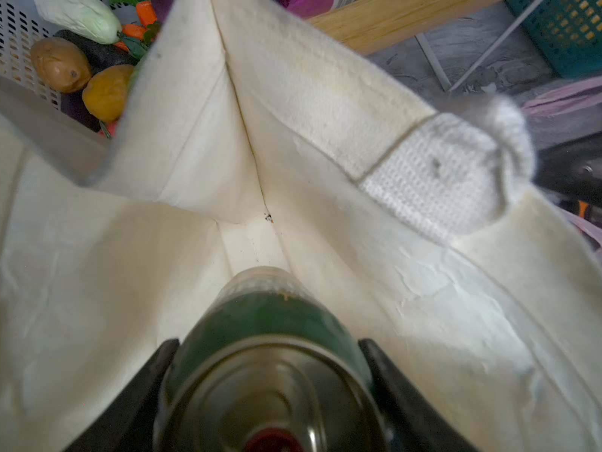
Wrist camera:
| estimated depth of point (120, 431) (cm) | 5.7 |
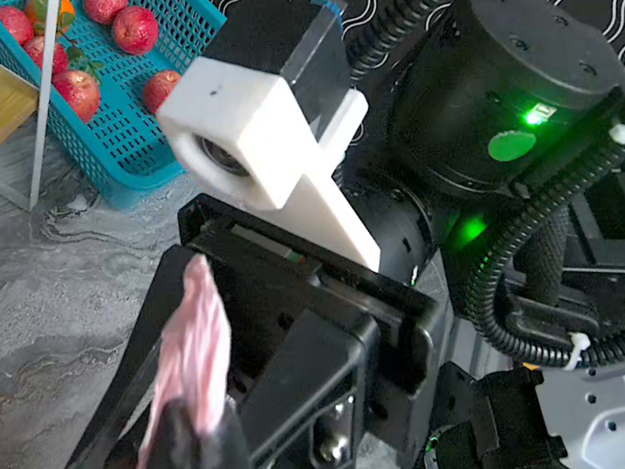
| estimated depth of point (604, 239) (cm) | 26.3 |
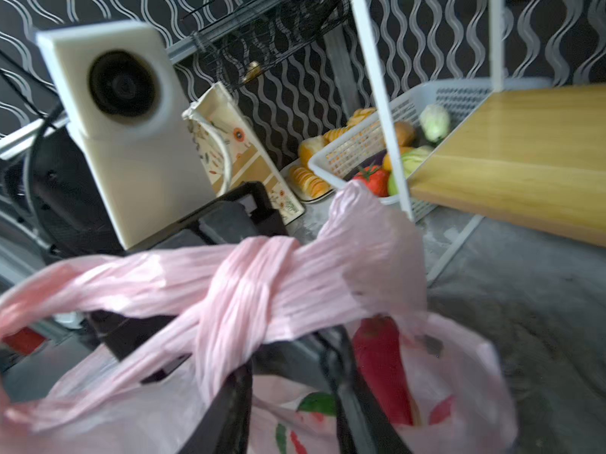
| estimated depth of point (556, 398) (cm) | 24.4 |
